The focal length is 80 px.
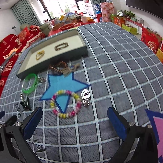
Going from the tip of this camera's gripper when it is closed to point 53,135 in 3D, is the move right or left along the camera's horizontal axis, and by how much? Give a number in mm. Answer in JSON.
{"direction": "left", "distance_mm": 46}

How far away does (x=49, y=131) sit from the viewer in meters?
0.129

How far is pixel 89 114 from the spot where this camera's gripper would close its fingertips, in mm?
34

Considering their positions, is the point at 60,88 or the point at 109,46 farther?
the point at 109,46

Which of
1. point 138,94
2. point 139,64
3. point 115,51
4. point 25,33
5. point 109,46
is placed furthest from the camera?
point 25,33

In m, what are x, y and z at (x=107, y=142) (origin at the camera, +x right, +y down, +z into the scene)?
(0.049, 0.106, 0.099)

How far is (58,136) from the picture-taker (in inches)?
4.78

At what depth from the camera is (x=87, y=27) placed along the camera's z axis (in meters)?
0.399

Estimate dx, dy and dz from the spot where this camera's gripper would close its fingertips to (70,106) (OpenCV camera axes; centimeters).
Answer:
(-1.2, 0.9, 2.7)

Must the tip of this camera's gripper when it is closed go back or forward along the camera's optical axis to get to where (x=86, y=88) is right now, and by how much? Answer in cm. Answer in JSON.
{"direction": "forward", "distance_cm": 4.5}

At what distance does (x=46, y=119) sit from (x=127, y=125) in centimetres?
16.0

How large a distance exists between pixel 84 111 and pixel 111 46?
230 mm

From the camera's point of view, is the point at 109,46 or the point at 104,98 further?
the point at 109,46

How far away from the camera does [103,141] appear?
102 millimetres

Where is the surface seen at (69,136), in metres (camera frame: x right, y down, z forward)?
(-0.022, 0.104, 0.120)

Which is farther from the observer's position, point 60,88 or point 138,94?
point 60,88

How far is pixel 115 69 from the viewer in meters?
0.181

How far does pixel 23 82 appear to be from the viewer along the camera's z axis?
0.794 feet

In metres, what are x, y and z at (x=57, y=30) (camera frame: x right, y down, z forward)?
(-0.320, -0.737, 0.901)

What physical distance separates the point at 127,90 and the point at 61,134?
166 millimetres

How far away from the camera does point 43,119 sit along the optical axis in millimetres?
147

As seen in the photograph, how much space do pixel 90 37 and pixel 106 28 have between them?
144 mm

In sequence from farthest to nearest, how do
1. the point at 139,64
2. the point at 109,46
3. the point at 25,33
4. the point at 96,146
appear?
the point at 25,33 > the point at 109,46 > the point at 139,64 > the point at 96,146

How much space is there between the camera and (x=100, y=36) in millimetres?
291

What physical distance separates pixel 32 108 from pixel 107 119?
0.618ft

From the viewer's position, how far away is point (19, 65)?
1.138ft

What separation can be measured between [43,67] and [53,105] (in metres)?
0.144
